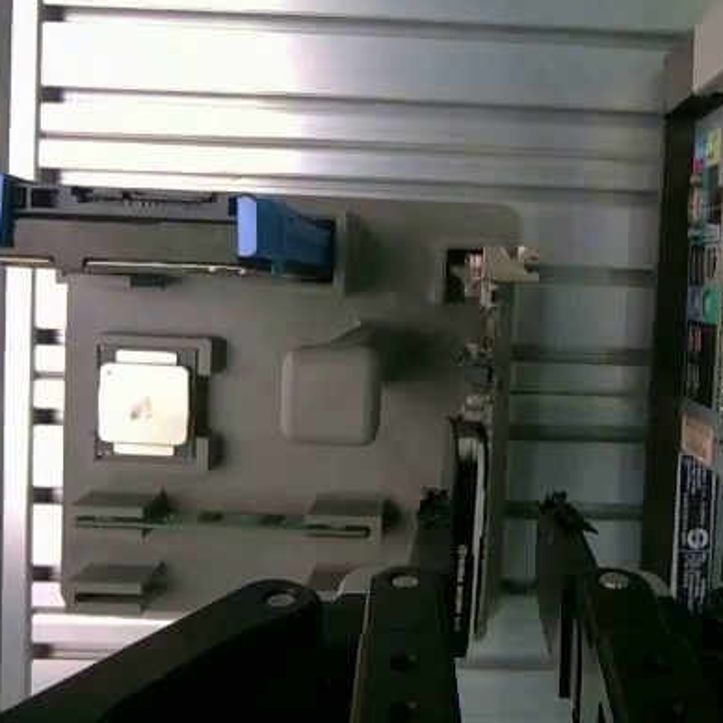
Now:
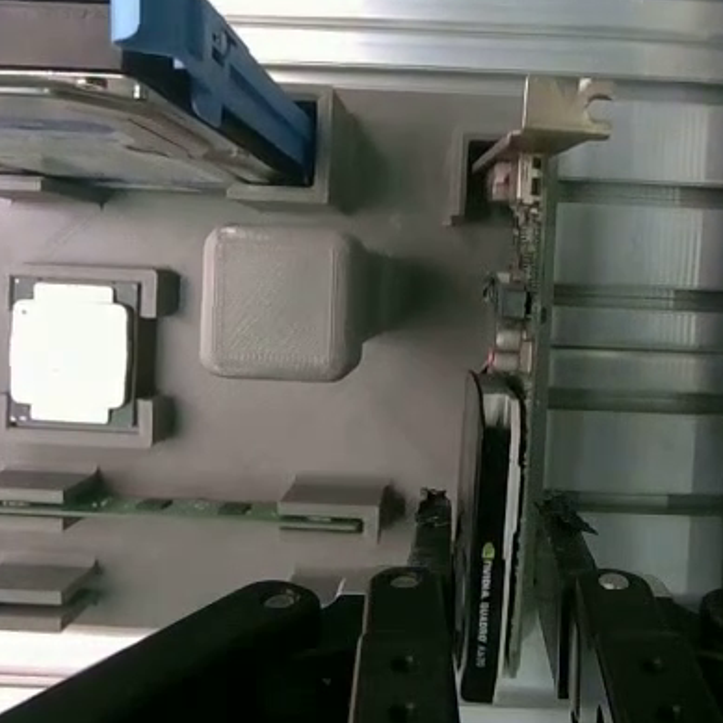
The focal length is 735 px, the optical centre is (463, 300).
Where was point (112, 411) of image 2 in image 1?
[177, 447]
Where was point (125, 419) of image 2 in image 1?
[187, 452]
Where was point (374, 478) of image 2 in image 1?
[376, 494]
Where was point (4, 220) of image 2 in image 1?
[88, 298]
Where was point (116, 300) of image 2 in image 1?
[179, 362]
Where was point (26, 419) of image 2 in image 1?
[110, 453]
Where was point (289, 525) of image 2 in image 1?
[313, 532]
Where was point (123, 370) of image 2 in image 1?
[185, 416]
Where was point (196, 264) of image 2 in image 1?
[239, 335]
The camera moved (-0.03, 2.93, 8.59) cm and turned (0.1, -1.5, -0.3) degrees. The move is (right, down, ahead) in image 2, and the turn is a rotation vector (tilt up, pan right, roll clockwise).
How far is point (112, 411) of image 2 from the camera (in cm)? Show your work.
Same point in image 1: (177, 447)
Lens distortion: small
Without the rotation = (177, 447) rotated by (-0.1, 1.5, 0.3) degrees = (198, 445)
Disparity in x = 198 − 112 = 86 px
Pixels from centre = 198 − 463 = -265 px
Depth = (focal length × move right − pixels from centre × move ahead) / disparity = (735 × (-0.03) − (-265) × 8.59) / 86 = (-22.05 − (-2276.35)) / 86 = 2254.3 / 86 = 26.2 cm
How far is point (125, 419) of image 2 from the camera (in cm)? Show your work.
Same point in image 1: (187, 452)
Lens distortion: small
Without the rotation = (187, 452) rotated by (-0.1, 1.5, 0.3) degrees = (208, 451)
Disparity in x = 208 − 125 = 83 px
Pixels from centre = 208 − 463 = -255 px
Depth = (focal length × move right − pixels from centre × move ahead) / disparity = (735 × (-0.03) − (-255) × 8.59) / 83 = (-22.05 − (-2190.45)) / 83 = 2168.4 / 83 = 26.1 cm
